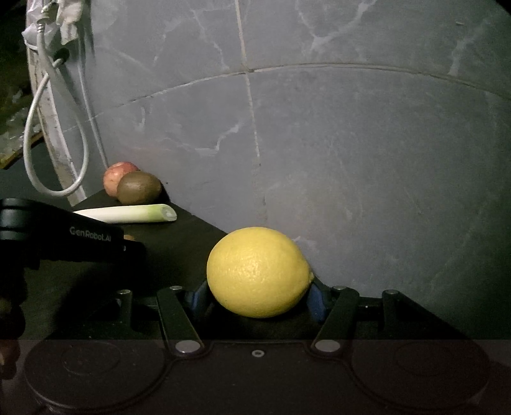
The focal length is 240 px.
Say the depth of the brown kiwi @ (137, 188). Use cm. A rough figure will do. 28 cm.
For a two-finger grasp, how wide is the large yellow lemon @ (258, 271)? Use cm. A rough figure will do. 5 cm.
